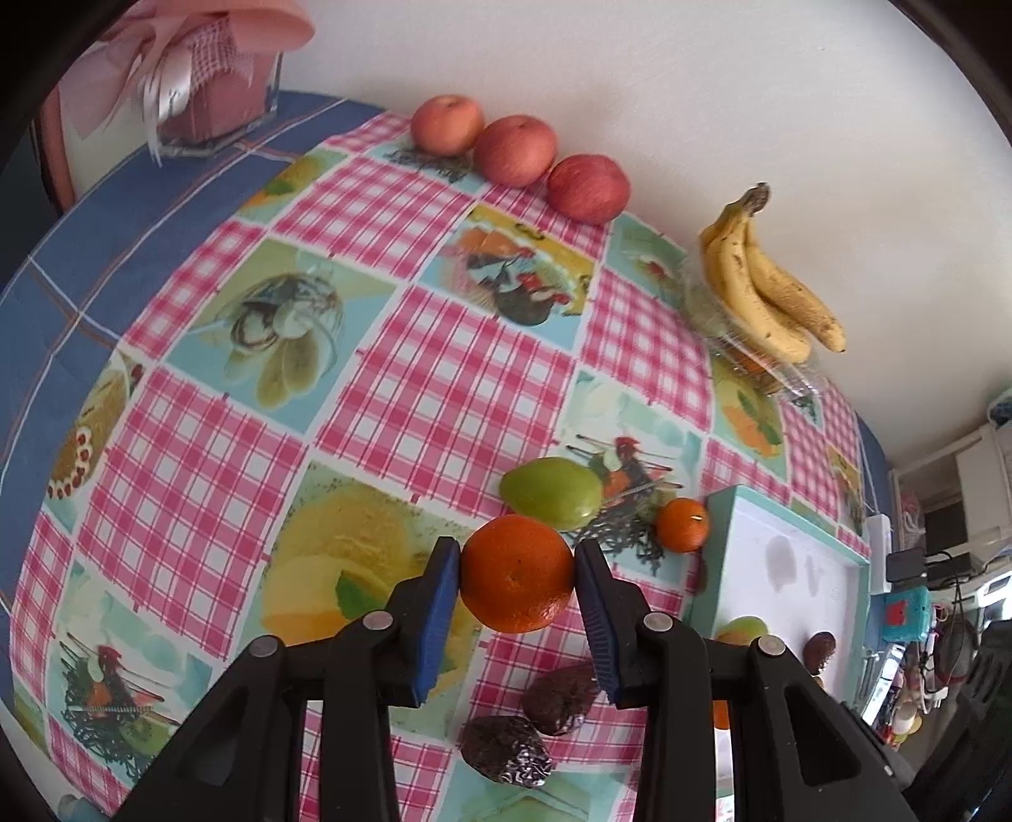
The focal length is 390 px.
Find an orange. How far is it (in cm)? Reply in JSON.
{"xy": [514, 563], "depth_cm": 10.6}
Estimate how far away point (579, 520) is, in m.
0.189
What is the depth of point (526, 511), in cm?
18.7
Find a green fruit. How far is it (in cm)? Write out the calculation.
Location: (556, 492)
Edges: (508, 471), (598, 509)
Size in the image = √((598 - 508)² + (509 - 471)²) = 98 px
Real size ≈ 4.9 cm
Distance from the camera = focal length × real size / size in the image = 390 × 4.9 / 98 = 19.5 cm
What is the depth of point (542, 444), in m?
0.225
